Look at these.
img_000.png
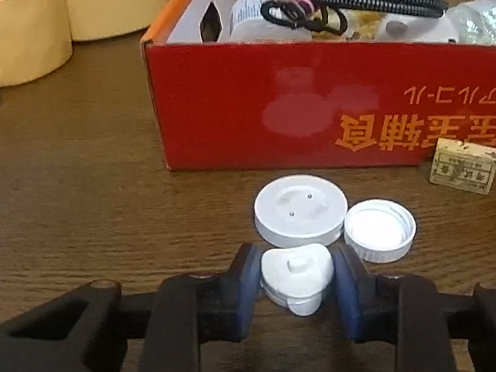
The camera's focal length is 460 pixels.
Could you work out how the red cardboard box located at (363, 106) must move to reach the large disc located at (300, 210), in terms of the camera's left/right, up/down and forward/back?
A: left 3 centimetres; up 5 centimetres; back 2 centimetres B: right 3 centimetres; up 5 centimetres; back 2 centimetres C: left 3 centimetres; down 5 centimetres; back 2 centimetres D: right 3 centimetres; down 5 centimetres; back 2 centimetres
C
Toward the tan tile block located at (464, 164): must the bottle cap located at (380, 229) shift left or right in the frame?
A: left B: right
B
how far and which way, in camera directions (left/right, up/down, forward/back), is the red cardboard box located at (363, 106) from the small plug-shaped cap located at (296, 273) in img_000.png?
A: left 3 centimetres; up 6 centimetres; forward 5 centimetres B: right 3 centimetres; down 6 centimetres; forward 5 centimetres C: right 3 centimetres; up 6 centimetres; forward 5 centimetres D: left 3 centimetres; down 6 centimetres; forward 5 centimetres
C
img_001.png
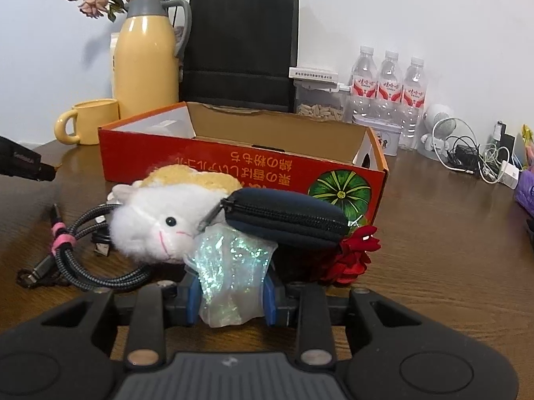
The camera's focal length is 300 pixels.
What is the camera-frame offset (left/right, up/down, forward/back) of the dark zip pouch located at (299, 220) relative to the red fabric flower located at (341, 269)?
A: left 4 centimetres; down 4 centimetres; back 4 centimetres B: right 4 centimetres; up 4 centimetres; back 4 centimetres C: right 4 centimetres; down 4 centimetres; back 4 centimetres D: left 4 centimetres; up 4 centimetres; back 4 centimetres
D
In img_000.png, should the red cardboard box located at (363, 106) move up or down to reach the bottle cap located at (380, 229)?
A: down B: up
A
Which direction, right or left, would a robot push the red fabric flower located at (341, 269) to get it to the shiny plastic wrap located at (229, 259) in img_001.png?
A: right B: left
B
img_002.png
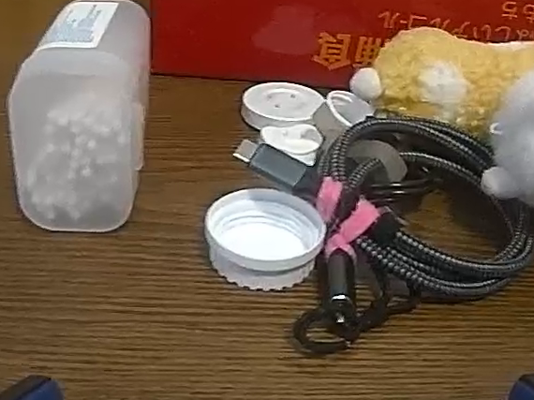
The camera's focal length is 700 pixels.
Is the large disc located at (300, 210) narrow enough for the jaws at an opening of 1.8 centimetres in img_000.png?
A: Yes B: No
B
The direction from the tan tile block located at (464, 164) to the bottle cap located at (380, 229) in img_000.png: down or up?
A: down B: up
A
